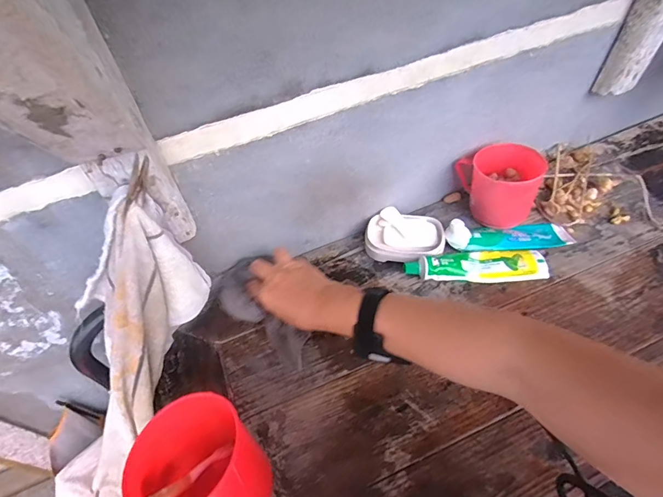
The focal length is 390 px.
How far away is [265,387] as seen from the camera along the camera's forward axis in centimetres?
48.9

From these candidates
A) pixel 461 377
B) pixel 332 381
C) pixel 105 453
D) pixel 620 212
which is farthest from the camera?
pixel 620 212

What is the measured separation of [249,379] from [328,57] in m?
0.390

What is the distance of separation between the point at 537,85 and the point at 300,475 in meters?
0.610

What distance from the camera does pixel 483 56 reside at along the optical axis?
1.627 feet

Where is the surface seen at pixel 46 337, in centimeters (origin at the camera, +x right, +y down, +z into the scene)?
(-39.1, 12.2, 53.9)

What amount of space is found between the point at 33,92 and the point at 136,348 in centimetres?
28.7

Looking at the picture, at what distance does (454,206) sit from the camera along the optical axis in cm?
65.0

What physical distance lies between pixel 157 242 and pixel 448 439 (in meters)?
0.374

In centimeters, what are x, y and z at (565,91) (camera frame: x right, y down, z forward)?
(36.0, -24.1, 60.3)

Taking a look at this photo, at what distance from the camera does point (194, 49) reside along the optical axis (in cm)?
35.8

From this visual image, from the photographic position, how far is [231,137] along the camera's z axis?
1.424 ft

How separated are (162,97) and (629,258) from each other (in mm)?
639

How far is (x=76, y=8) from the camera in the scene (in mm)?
288

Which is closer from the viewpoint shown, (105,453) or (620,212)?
(105,453)

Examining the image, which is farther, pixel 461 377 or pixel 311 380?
pixel 311 380

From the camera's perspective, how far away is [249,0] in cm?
34.7

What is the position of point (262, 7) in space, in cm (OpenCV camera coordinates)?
(-6.2, -21.8, 35.5)

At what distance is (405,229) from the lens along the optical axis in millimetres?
602

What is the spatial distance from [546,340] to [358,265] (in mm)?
318

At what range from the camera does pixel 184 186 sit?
1.479ft

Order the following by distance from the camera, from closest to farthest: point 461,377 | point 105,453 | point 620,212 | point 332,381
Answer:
point 461,377, point 332,381, point 105,453, point 620,212
